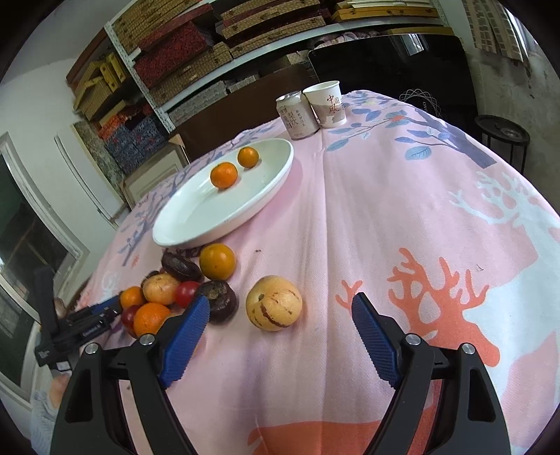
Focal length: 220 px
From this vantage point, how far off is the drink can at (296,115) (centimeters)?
35.9 centimeters.
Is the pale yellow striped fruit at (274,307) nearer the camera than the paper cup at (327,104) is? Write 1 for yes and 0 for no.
1
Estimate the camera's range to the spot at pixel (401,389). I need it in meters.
0.046 meters.
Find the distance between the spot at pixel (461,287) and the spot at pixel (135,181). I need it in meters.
1.686 meters.
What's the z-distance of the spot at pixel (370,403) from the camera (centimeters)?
8.7 centimeters.
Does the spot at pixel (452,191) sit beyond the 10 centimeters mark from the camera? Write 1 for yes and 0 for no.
1
